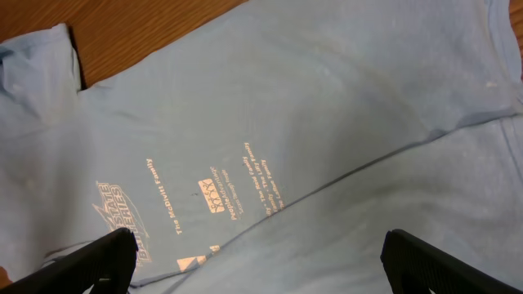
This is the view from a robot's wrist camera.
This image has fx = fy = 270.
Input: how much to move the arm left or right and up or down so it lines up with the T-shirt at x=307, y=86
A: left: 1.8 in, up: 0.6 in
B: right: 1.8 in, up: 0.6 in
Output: B
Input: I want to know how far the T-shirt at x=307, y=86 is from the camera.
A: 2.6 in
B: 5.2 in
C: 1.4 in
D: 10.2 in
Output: D
